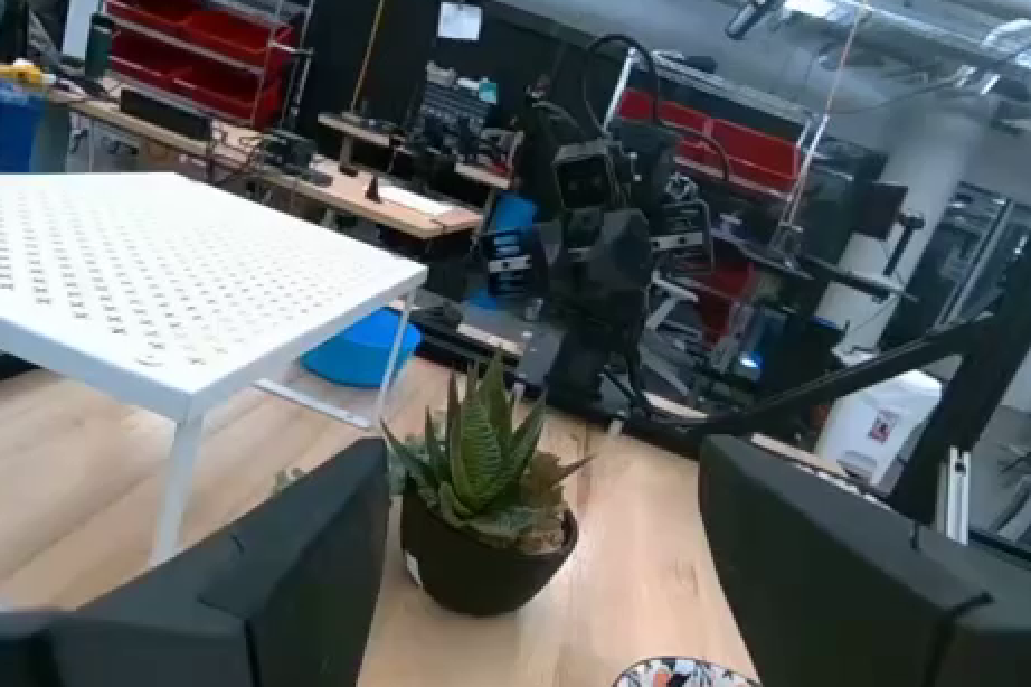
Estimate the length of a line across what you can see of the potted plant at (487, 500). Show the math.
Physical size ≈ 10.5 cm
Edge pixels: (426, 422), (549, 578)
Size in pixels = √((549 − 426)² + (578 − 422)²) = 199 px
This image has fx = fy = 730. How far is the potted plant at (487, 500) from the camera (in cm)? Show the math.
Depth = focal length × physical size ÷ size in pixels = 730 × 10.5 ÷ 199 = 38.5 cm
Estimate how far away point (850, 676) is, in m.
0.071
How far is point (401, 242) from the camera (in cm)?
214.7
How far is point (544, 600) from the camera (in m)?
0.438
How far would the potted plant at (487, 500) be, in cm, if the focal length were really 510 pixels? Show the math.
Depth = focal length × physical size ÷ size in pixels = 510 × 10.5 ÷ 199 = 26.9 cm
